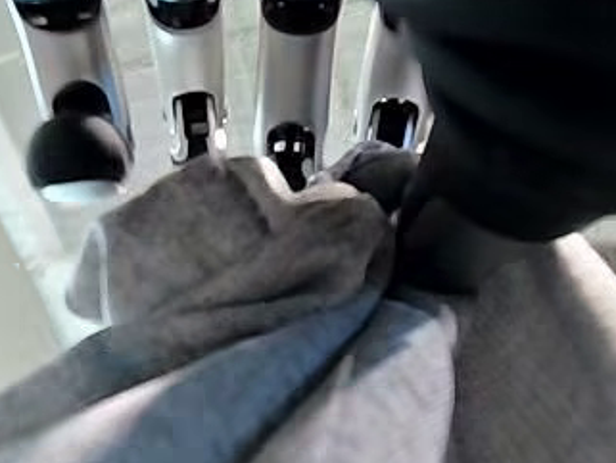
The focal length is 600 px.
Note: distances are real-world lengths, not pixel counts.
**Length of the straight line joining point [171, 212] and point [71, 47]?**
4.6cm.

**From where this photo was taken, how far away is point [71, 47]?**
10.7cm.

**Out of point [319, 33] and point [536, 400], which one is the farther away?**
Point [319, 33].

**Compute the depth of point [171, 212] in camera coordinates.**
8.2cm.

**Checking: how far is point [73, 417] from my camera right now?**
6.6cm.

